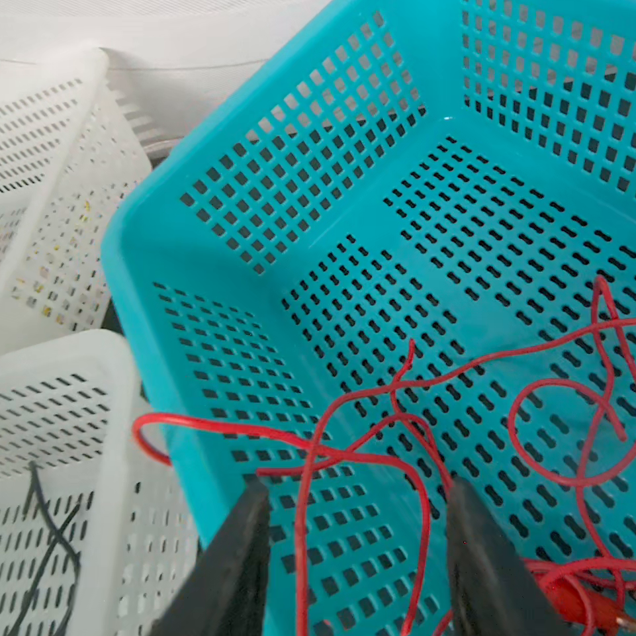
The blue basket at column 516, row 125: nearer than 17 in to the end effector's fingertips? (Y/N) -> Y
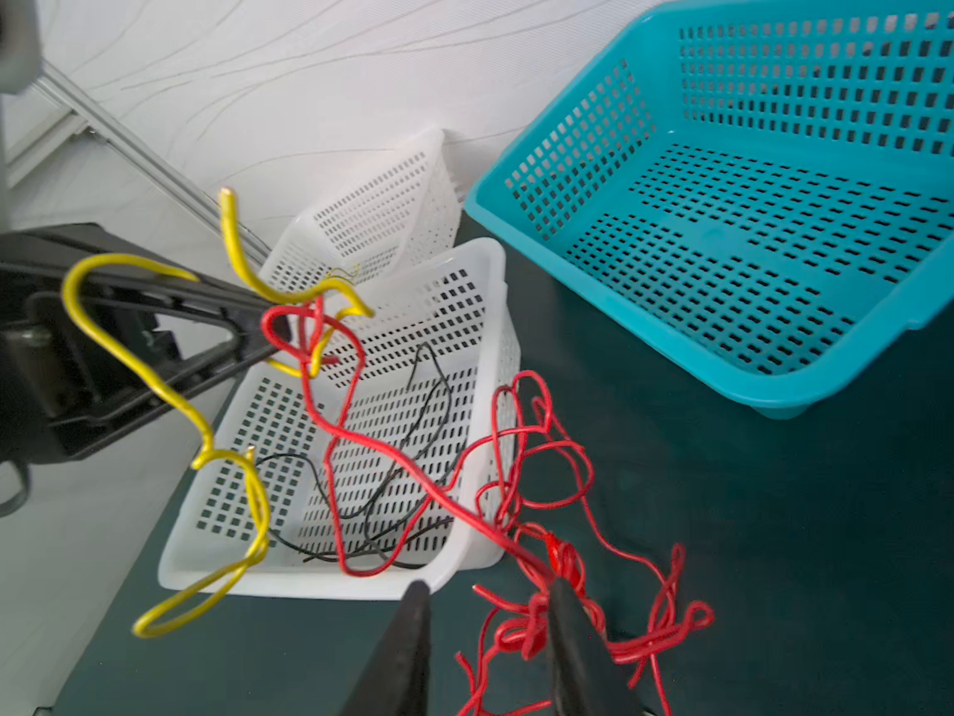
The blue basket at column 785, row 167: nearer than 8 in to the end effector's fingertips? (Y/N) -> N
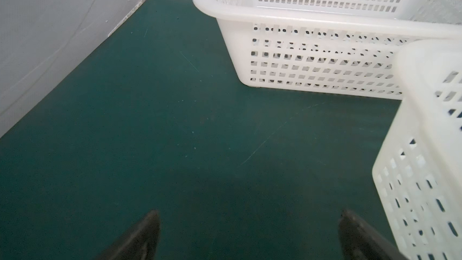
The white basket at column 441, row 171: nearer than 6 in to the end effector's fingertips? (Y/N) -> Y
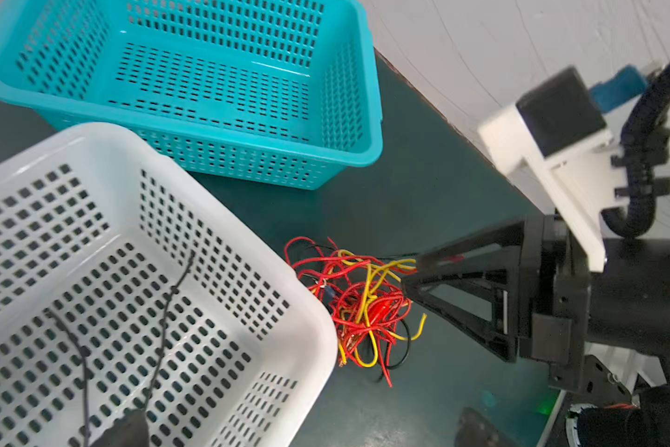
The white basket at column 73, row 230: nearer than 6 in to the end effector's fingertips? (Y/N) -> N
